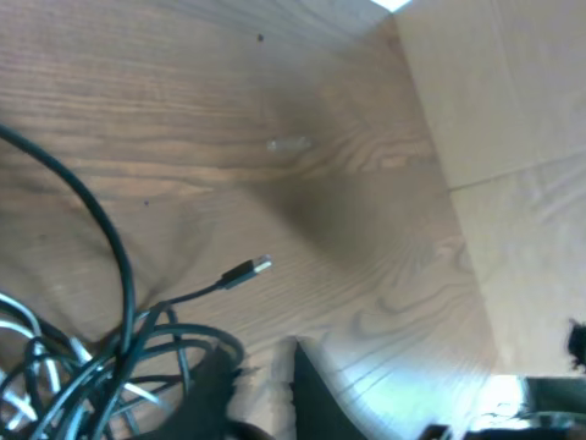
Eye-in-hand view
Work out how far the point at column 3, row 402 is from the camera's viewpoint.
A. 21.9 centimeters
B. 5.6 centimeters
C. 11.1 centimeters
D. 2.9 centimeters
A. 21.9 centimeters
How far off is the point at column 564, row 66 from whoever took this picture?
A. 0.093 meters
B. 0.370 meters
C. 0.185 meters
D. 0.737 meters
D. 0.737 meters
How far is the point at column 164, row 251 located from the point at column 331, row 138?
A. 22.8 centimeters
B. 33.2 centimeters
B. 33.2 centimeters
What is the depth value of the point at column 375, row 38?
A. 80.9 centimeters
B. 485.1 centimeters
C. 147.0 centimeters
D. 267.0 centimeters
A. 80.9 centimeters
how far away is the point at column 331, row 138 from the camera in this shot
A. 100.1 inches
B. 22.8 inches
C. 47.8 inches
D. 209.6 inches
B. 22.8 inches
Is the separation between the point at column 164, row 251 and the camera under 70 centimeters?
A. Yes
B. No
A. Yes
